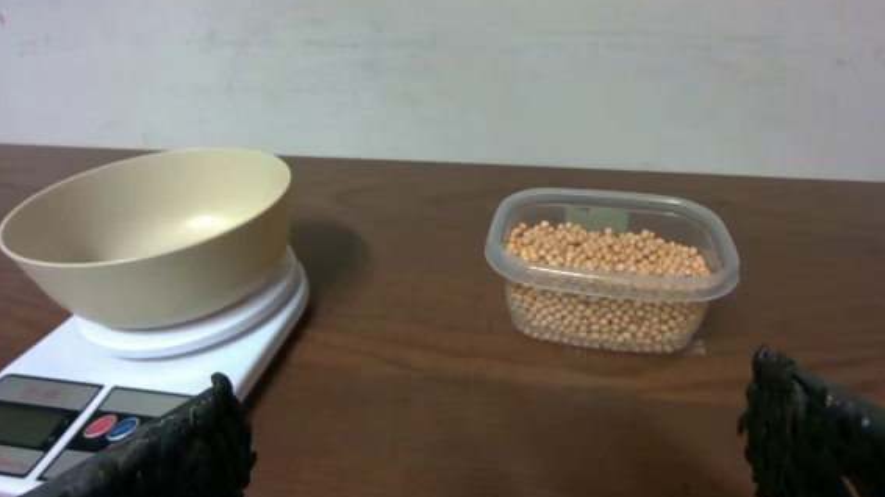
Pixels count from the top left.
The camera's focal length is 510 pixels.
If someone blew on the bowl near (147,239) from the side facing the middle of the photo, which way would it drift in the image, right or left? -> left
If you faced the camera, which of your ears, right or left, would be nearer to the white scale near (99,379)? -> right
